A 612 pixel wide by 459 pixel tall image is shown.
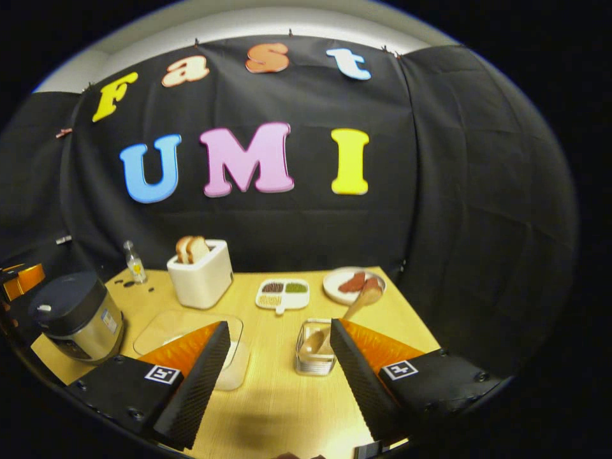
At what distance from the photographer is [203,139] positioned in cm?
63.5

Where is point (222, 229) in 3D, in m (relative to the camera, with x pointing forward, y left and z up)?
(0.769, 0.330, 0.000)

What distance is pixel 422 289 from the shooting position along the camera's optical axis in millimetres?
872

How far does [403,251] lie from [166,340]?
110.1 centimetres

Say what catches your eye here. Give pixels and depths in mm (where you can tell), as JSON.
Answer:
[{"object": "plate", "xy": [343, 287], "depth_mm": 633}, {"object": "divided dish", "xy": [282, 294], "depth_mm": 598}, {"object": "clear container", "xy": [215, 322]}, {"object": "yellow table", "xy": [276, 408]}, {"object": "cooker", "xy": [75, 315]}, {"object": "wooden spoon", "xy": [369, 294]}]

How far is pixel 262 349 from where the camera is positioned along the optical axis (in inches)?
15.13

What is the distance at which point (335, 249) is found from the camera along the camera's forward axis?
0.904m

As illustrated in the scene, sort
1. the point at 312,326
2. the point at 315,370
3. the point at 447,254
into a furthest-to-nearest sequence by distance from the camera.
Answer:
the point at 447,254
the point at 312,326
the point at 315,370

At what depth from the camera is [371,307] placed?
532 millimetres

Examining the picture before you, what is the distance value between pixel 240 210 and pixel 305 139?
41.0 cm

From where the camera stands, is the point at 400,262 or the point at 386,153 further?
the point at 400,262

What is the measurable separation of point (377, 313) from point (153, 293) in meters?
0.746

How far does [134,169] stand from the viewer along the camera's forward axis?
59.2cm

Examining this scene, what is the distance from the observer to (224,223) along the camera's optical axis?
76.2 cm

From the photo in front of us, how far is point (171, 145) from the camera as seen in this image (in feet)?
1.994

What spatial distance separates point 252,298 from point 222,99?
84.3cm

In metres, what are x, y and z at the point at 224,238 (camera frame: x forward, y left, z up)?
(0.781, 0.327, -0.042)
